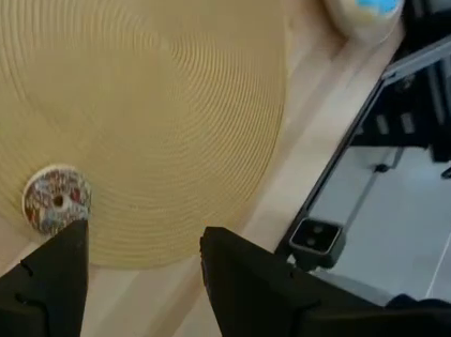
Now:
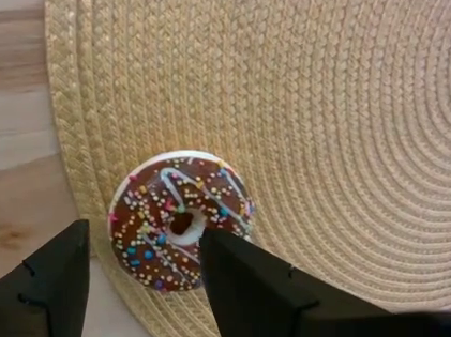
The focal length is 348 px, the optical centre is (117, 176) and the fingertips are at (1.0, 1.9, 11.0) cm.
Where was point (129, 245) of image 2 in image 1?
[39, 222]
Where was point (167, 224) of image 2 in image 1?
[50, 205]
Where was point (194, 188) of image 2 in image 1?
[52, 185]
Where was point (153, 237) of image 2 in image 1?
[47, 213]
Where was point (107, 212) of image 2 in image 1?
[23, 215]
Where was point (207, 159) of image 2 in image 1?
[50, 171]
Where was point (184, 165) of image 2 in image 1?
[42, 178]
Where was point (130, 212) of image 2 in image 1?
[31, 209]
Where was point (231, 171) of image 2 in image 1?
[65, 167]
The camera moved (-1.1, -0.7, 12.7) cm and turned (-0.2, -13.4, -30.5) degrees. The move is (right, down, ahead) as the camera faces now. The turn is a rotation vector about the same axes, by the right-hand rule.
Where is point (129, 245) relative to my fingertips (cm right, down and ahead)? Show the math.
Match in image 1: (39, 222)
Lens distortion: small
With the camera's turn undone = (39, 222) rotated by (0.2, 13.4, 30.5) degrees = (106, 196)
Shift in y = 196 - 245 = -49 px
Pixels from centre = 196 - 176 = 20 px
Depth = (focal length × move down - pixels from centre × move ahead) / shift = (348 × (-0.7) - 20 × 12.7) / (-49) = (-243.6 - 254) / (-49) = -497.6 / (-49) = 10.2 cm
Right of the camera = (x - centre x) × depth / focal length = (129 - 117) × 10.2 / 348 = 0.4 cm
Down from the camera = (y - centre y) × depth / focal length = (245 - 176) × 10.2 / 348 = 2.0 cm
Offset = (right, down, depth) - fingertips = (0.4, 2.0, 10.2) - (1.0, 1.9, 11.0) = (-0.6, 0.1, -0.8) cm
Is that point where the fingertips would close? yes
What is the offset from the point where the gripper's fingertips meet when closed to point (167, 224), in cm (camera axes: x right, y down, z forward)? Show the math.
Match in image 1: (50, 205)
Lens distortion: small
With the camera's turn undone = (50, 205) rotated by (0.2, 13.4, 30.5) degrees = (123, 187)
Shift in x = 123 - 167 = -44 px
Pixels from centre = 123 - 117 = 6 px
Depth = (focal length × move right - pixels from centre × move ahead) / shift = (348 × (-1.1) - 6 × 12.7) / (-44) = (-382.8 - 76.2) / (-44) = -459 / (-44) = 10.4 cm
Right of the camera = (x - centre x) × depth / focal length = (167 - 117) × 10.4 / 348 = 1.5 cm
Down from the camera = (y - centre y) × depth / focal length = (224 - 176) × 10.4 / 348 = 1.4 cm
Offset = (right, down, depth) - fingertips = (1.5, 1.4, 10.4) - (1.0, 1.9, 11.0) = (0.5, -0.5, -0.6) cm
Is that point where the fingertips would close? yes
